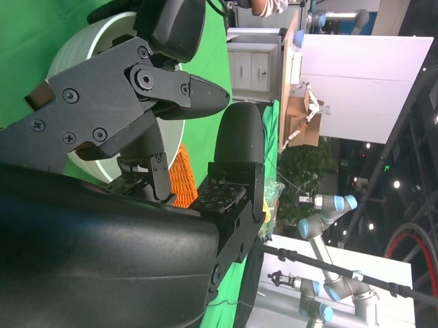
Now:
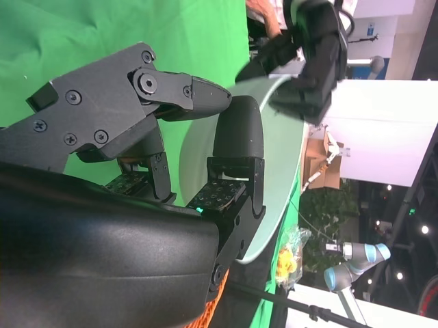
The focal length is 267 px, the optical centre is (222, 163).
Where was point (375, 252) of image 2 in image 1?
[343, 202]
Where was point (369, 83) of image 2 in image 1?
[351, 38]
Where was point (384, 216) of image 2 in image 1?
[361, 173]
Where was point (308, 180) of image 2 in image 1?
[289, 138]
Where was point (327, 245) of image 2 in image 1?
[300, 197]
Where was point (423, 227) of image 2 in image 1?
[396, 182]
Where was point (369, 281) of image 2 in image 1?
[344, 233]
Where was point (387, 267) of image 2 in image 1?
[360, 219]
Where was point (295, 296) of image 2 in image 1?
[271, 244]
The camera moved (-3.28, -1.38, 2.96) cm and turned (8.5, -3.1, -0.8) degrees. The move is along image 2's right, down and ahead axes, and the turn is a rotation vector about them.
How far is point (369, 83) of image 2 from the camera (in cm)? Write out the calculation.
In image 1: (351, 38)
Lens distortion: small
Corrected for the turn = (351, 38) rotated by (-8.5, 3.1, 0.8) degrees = (363, 83)
Disparity in x = 363 - 369 = -6 px, too small to triangulate
Estimated depth ≈ 235.5 cm
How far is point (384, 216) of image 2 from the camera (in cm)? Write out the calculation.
In image 1: (361, 173)
Lens distortion: small
Corrected for the turn = (361, 173) rotated by (-8.5, 3.1, 0.8) degrees = (382, 216)
Disparity in x = 382 - 384 = -2 px, too small to triangulate
Estimated depth ≈ 553.2 cm
